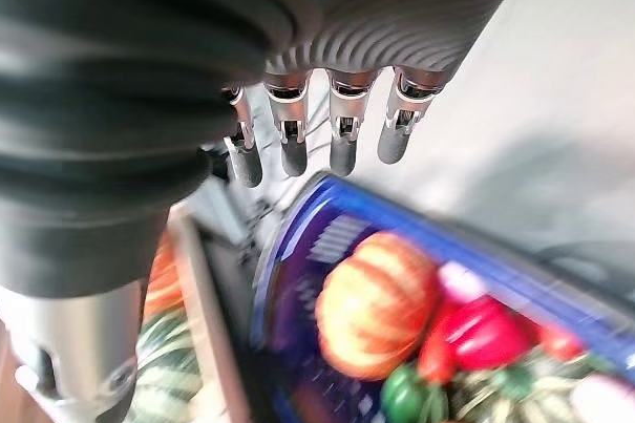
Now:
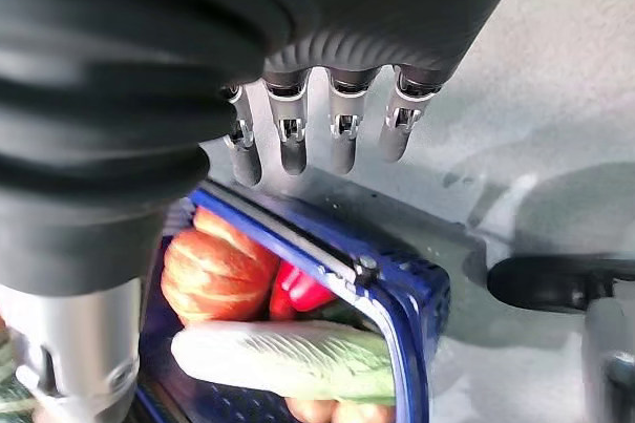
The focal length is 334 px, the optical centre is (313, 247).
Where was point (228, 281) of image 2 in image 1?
[387, 312]
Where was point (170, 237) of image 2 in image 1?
[331, 262]
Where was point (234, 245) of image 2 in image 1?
[399, 279]
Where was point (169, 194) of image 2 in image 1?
on the gripper
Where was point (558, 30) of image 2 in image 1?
out of view
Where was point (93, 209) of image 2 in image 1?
on the gripper
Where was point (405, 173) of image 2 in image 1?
[584, 244]
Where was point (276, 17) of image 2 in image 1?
on the gripper
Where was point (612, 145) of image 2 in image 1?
out of view
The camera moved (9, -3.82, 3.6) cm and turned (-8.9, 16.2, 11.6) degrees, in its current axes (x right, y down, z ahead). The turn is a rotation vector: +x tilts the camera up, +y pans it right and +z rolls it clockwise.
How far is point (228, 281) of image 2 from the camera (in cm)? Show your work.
Match in image 1: (387, 312)
Lens distortion: small
Corrected for the turn = (387, 312) rotated by (8.9, -16.2, -11.6) degrees = (297, 252)
Disparity in x = 297 - 228 = 69 px
Pixels from centre = 297 - 313 = -16 px
Depth = (focal length × move right - pixels from centre × move ahead) / disparity = (334 × 9 - (-16) × 3.6) / 69 = (3006 - (-57.6)) / 69 = 3063.6 / 69 = 44.4 cm
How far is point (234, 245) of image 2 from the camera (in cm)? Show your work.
Match in image 1: (399, 279)
Lens distortion: small
Corrected for the turn = (399, 279) rotated by (8.9, -16.2, -11.6) degrees = (302, 219)
Disparity in x = 302 - 234 = 68 px
Pixels from centre = 302 - 313 = -11 px
Depth = (focal length × move right - pixels from centre × move ahead) / disparity = (334 × 9 - (-11) × 3.6) / 68 = (3006 - (-39.6)) / 68 = 3045.6 / 68 = 44.8 cm
